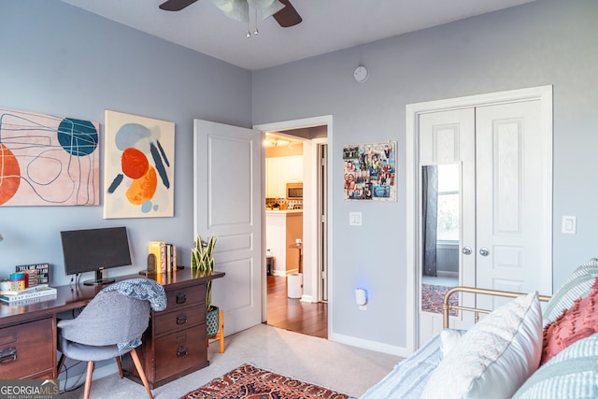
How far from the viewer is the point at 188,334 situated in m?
3.10

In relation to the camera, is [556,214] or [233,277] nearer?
[556,214]

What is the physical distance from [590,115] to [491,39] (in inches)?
35.4

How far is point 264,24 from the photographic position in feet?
10.6

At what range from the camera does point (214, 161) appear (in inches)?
151

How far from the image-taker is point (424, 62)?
3.35 metres

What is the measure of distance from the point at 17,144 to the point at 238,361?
2.31 meters

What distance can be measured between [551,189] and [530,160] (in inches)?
10.7

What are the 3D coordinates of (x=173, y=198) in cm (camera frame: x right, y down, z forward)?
(-114, -1, 357)

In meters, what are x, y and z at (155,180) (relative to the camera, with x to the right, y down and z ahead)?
(-1.24, -0.16, 3.42)

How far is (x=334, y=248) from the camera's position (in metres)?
3.85

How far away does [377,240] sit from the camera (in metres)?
3.59

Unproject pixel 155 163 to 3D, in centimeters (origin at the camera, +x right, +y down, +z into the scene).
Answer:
(-124, -32, 343)

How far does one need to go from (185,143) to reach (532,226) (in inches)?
118

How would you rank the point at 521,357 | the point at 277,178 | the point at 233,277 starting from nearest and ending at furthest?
the point at 521,357 → the point at 233,277 → the point at 277,178

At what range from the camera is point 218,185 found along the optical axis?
12.7 feet

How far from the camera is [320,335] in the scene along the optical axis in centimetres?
399

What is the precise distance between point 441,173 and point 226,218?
6.78ft

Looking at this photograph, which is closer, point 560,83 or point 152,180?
point 560,83

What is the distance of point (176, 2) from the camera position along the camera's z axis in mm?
2307

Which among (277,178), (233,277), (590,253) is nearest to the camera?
(590,253)

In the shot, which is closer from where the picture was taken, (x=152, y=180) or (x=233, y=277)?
(x=152, y=180)

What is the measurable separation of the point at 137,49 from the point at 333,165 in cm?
201
